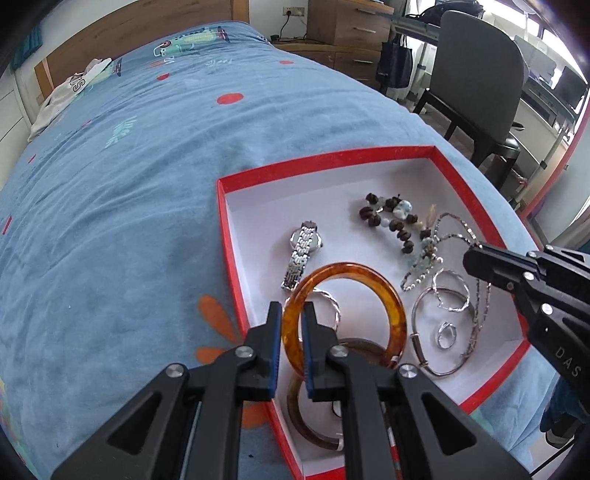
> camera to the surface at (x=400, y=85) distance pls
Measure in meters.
It's roughly 1.130 m from the lens.
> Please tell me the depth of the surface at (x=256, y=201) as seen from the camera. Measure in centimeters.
The camera is 17.7 cm from the surface at (x=256, y=201).
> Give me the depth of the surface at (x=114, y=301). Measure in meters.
I'd say 0.131 m.
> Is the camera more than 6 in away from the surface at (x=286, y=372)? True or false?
False
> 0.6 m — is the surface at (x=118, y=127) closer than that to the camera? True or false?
True
